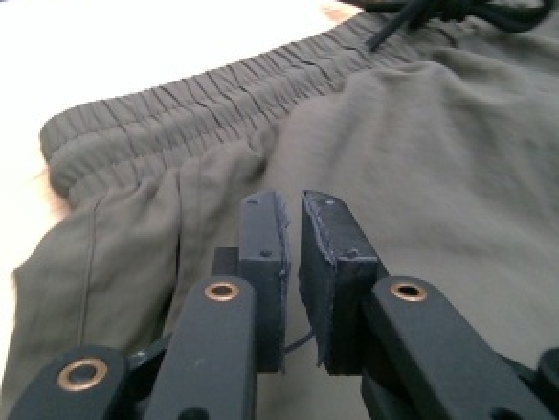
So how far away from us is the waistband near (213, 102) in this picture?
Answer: 7.1 in
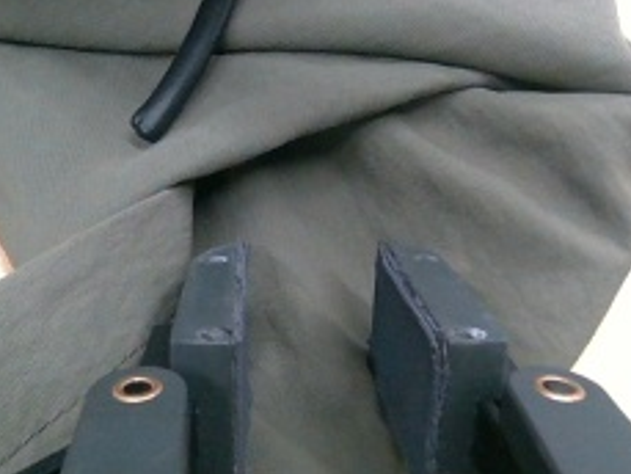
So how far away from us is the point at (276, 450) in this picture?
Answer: 3.7 in
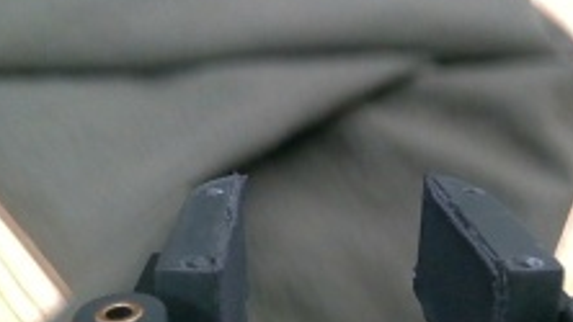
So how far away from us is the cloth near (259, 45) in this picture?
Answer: 5.9 in
